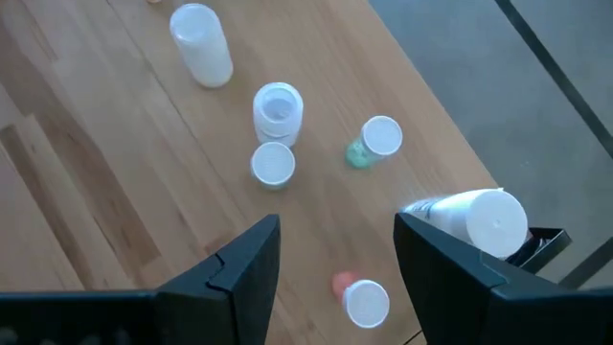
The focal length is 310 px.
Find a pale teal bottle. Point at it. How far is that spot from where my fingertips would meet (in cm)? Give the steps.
Where the fingertips would meet: pixel (343, 226), depth ≈ 10.9 cm
Pale teal bottle: pixel (377, 144), depth ≈ 19.8 cm
Ahead = object depth - fingertip depth = 19.8 - 10.9 = 8.9 cm
Right of the fingertips ≈ 3.1 cm
Down from the fingertips ≈ -3.7 cm
Distance = √(ahead² + right² + down²) = √(8.9² + 3.1² + (-3.7)²) = 10.1 cm
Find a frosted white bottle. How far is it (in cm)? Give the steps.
Location: (196, 30)
Edge pixels: (180, 52), (224, 38)
Apparent size = √((224 - 180)² + (52 - 38)²) = 46 px
Real size ≈ 3.0 cm
Depth = focal length × real size / apparent size = 310 × 3.0 / 46 = 20.2 cm
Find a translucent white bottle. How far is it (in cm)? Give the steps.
Location: (278, 101)
Edge pixels: (253, 110), (302, 117)
Apparent size = √((302 - 253)² + (117 - 110)²) = 49 px
Real size ≈ 3.2 cm
Depth = focal length × real size / apparent size = 310 × 3.2 / 49 = 20.2 cm
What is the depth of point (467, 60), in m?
1.389
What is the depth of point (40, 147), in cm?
36.4
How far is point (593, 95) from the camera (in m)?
1.457
